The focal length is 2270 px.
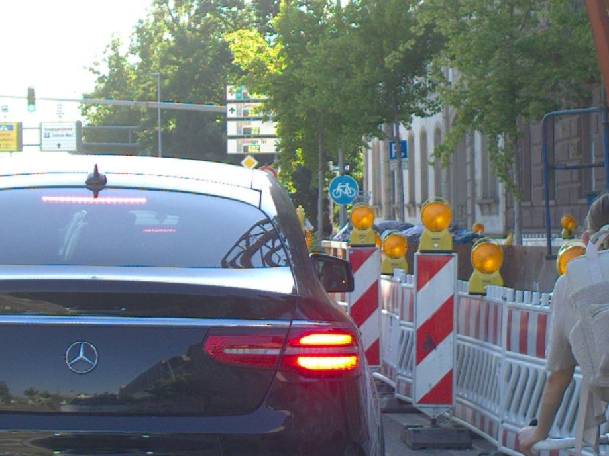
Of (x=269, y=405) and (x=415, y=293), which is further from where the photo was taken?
(x=415, y=293)

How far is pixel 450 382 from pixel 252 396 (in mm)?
8445

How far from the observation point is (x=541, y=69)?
102 ft

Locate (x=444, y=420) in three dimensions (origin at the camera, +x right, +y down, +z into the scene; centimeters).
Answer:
(106, 146, 1733)

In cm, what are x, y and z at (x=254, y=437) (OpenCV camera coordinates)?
(-15, 64, 695)

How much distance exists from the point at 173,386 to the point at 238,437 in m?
0.26

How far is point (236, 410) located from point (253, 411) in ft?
0.18

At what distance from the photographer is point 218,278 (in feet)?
23.8

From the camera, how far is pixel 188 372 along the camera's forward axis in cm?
696

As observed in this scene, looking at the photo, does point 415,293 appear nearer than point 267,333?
No

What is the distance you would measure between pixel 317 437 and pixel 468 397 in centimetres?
836

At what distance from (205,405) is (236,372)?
143mm

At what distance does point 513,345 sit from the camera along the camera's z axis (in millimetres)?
15145

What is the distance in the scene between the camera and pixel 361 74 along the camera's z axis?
44007 mm

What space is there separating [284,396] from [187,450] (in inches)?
13.7

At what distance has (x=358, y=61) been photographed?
1699 inches

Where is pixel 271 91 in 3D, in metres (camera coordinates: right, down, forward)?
(-0.89, -3.65, 60.92)

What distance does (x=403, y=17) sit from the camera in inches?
1646

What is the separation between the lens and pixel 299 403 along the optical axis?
702cm

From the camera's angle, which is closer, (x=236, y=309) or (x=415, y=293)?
(x=236, y=309)

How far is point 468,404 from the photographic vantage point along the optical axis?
1545 centimetres
